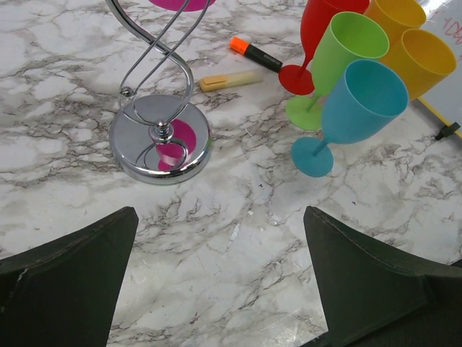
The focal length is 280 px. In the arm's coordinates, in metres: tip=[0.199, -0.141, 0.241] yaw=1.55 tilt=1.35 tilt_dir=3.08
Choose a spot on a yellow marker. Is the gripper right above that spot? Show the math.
Yellow marker: pixel (217, 82)
Spot straight below the gripper: (189, 275)
Offset right in the image ≈ 0.024 m
Offset up in the image ≈ 0.307 m
Image right, in the arm's axes = (cos(yaw), sin(yaw)) = (cos(1.55), sin(1.55)) = (0.021, 1.000)
Image up, in the arm's axes = (-sin(yaw), cos(yaw)) = (-1.000, 0.021)
Move = offset right * image right + offset up * image up = 0.024 * (0.021, 1.000) + 0.307 * (-1.000, 0.021) = (-0.306, 0.030) m
Target = tip + move = (0.199, -0.141) + (-0.306, 0.030) = (-0.107, -0.111) m
Distance to move = sqrt((-0.306)^2 + 0.030^2) = 0.307 m
Lined up (within 0.02 m)? 0.307 >= 0.02, so no
